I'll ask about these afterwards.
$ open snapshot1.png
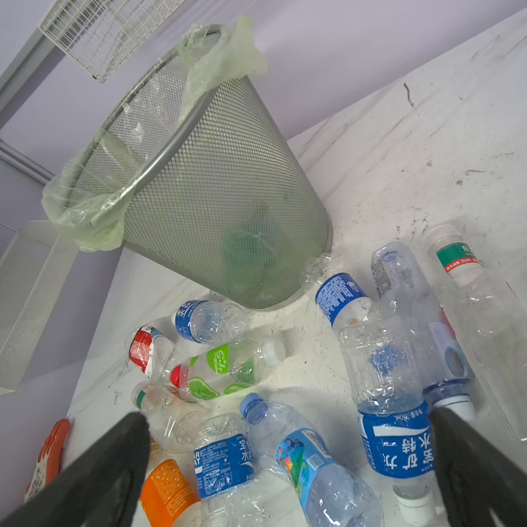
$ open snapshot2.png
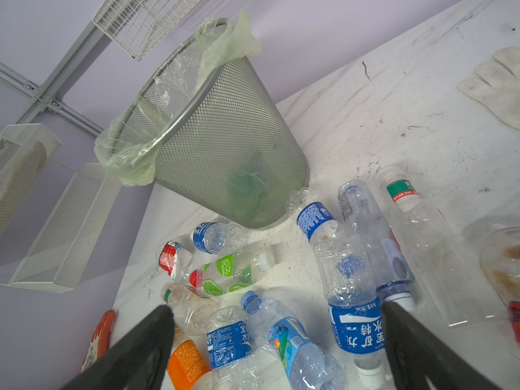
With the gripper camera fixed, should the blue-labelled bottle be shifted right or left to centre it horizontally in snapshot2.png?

Left

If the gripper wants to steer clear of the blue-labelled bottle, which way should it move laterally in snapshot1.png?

Left

